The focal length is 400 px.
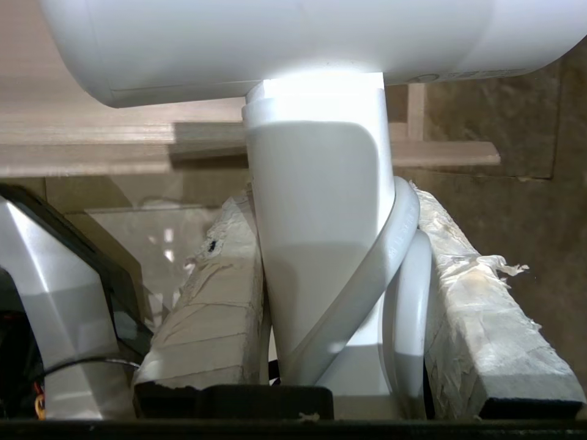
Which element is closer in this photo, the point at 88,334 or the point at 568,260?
the point at 568,260

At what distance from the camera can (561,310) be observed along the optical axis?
1.188 ft

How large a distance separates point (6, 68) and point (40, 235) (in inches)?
7.06

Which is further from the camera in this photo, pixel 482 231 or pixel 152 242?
pixel 152 242

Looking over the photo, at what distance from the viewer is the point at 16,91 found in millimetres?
375

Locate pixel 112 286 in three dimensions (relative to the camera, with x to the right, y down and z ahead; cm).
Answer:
(-23.1, 8.6, 50.6)

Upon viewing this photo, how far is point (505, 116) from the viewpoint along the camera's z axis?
1.329ft

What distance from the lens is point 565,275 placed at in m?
0.354

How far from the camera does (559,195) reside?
1.156ft

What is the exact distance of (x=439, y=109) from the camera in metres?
0.516

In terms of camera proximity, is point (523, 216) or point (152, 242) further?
point (152, 242)

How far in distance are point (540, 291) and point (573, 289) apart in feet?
0.123

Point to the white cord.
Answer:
(391, 244)

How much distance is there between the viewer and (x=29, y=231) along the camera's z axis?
0.444m

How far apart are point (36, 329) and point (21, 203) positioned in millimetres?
142

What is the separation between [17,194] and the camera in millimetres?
457

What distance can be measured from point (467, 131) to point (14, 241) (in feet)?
1.740

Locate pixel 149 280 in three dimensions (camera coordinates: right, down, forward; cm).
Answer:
(-24.7, 10.4, 68.3)
